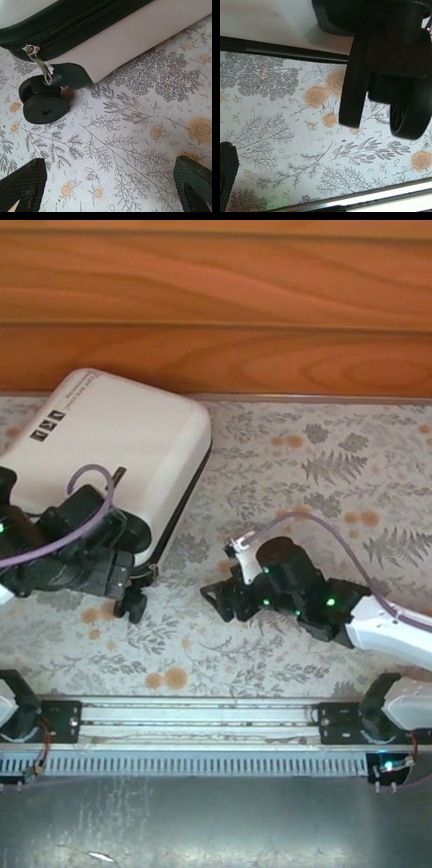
| the twin caster at (406, 93) along-axis offset from the jaw tips | 2 cm |
| left/right shift for the twin caster at (406, 93) | right: 3 cm |
| Wrist-cam up/down from the tool axis toward the twin caster at (406, 93) | up |
